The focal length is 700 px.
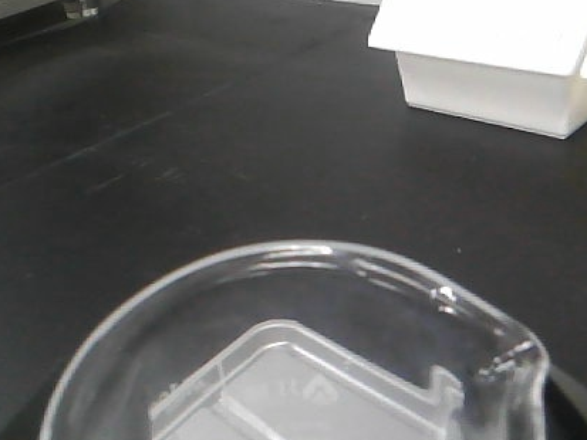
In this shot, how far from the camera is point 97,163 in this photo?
56.1 centimetres

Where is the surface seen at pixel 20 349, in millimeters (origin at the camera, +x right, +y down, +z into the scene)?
(-142, 68, 370)

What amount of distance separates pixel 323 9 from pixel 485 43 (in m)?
0.439

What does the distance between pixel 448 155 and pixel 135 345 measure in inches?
16.59

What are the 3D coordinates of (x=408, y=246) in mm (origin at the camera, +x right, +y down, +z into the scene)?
(67, 15, 405)

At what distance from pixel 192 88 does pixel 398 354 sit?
60.1 cm

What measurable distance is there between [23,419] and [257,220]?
362mm

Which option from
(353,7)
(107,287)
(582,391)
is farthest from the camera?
(353,7)

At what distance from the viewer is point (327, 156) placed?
1.708ft

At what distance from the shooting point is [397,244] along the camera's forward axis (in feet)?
1.339

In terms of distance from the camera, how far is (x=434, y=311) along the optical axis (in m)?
0.108

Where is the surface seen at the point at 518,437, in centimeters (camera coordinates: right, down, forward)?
(2.9, 2.8, 8.9)

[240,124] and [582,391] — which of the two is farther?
[240,124]

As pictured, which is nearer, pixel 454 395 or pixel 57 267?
pixel 454 395

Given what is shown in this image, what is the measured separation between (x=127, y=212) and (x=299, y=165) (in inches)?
5.00

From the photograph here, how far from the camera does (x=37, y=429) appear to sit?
0.292ft

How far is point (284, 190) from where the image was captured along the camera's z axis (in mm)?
484

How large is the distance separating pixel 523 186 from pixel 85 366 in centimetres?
39.1

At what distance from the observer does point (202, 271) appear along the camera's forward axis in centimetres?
11.0

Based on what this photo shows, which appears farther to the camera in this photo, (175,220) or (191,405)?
(175,220)

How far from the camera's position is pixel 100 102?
26.95 inches

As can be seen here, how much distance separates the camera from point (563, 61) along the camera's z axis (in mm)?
425

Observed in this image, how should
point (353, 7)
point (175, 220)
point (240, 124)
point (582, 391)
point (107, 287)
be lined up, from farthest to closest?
point (353, 7) > point (240, 124) > point (175, 220) > point (107, 287) > point (582, 391)
